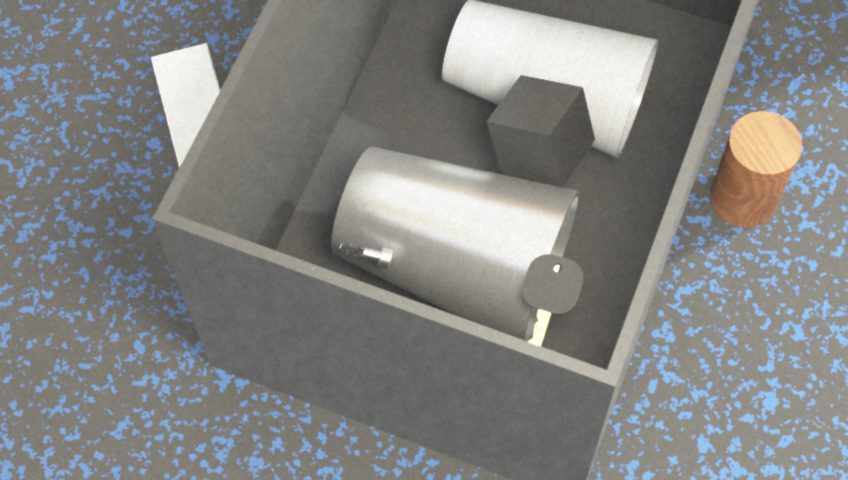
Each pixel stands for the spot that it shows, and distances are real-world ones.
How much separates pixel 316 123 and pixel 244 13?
0.372ft

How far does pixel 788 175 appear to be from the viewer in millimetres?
747

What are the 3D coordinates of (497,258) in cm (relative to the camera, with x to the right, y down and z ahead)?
(3.5, 0.9, 69.8)

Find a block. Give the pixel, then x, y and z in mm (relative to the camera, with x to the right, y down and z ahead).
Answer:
[541, 130], at (57, -53, 712)

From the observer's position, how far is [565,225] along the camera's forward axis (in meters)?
0.76

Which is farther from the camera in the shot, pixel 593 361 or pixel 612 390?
pixel 593 361

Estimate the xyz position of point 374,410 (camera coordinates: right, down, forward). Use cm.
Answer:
(-2.4, 8.3, 71.8)

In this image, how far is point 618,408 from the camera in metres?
0.75

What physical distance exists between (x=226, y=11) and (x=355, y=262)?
0.20 metres

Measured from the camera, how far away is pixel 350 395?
712mm

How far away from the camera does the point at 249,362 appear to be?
2.389ft

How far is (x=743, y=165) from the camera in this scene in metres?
0.74

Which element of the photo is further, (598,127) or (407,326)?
(598,127)

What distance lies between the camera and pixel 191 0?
0.86 m

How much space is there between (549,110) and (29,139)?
0.974 feet

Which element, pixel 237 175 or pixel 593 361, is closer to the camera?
pixel 237 175

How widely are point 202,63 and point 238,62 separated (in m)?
0.17

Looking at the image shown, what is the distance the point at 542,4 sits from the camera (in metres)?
0.85
